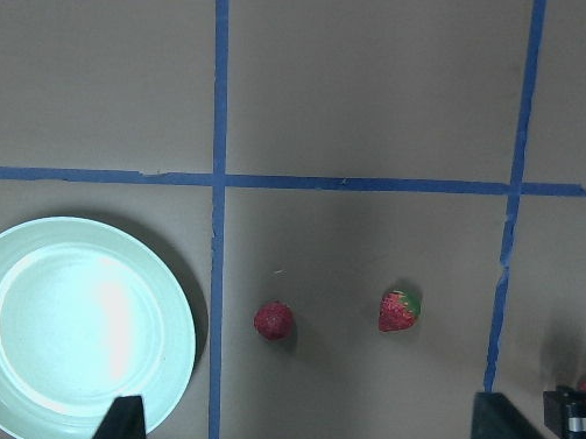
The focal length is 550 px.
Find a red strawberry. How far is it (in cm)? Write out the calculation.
Location: (400, 307)
Edge pixels: (380, 310), (419, 310)
Span in pixels = 419 - 380 = 39 px
Physical span ≈ 3.1 cm
Depth = focal length × physical span / span in pixels = 550 × 3.1 / 39 = 43.7 cm
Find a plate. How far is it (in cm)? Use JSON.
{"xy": [70, 319], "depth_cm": 45.0}
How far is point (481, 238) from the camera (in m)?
0.45
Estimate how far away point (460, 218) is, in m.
0.44
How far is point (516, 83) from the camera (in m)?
0.42
